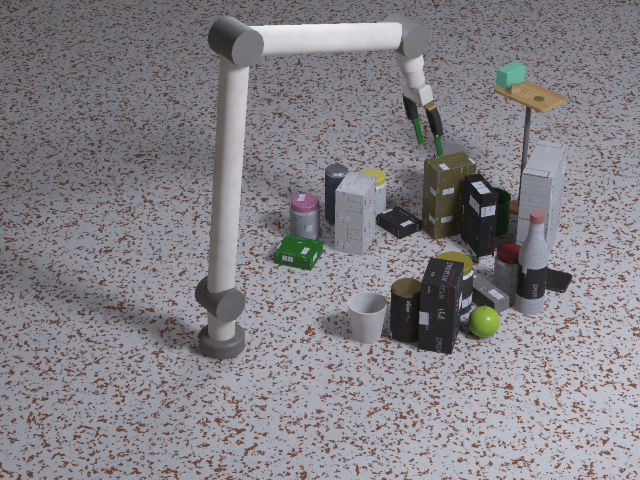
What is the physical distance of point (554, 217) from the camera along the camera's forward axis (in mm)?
3138

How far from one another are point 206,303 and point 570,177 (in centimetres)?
109.3

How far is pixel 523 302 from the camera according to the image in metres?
2.968

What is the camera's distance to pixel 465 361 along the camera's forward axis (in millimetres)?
2848

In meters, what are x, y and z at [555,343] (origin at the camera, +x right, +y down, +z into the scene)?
(0.478, 0.210, 2.897)

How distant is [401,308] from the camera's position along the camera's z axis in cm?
284.9

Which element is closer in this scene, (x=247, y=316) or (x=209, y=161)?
(x=247, y=316)

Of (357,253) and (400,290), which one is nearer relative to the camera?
(400,290)

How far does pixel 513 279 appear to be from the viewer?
2.999 m

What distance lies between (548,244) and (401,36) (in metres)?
0.623

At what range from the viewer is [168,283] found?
3.081m

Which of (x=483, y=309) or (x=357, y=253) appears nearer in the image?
(x=483, y=309)

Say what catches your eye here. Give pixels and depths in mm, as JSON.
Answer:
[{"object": "bottle", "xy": [532, 268], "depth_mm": 2917}, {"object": "cup", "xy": [367, 316], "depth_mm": 2846}]

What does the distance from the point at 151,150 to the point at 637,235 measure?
3.969 ft

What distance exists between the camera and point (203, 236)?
3239 mm

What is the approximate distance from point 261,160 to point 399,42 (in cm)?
80.6

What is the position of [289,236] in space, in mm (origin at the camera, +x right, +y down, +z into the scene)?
(-68, -8, 3182)

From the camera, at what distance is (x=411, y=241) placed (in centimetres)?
322.0
